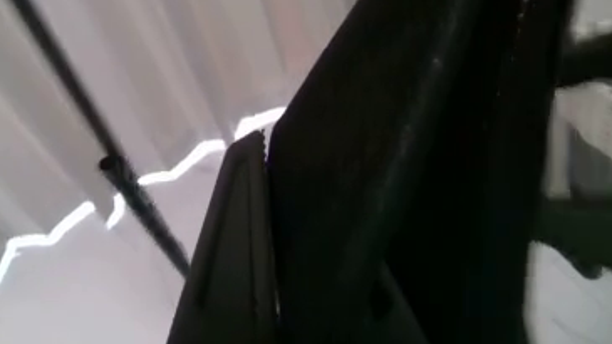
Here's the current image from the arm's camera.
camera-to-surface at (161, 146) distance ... 1.49 metres
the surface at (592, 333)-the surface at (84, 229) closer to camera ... the surface at (592, 333)
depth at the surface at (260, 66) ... 1.48 metres
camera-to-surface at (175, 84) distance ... 1.38 metres
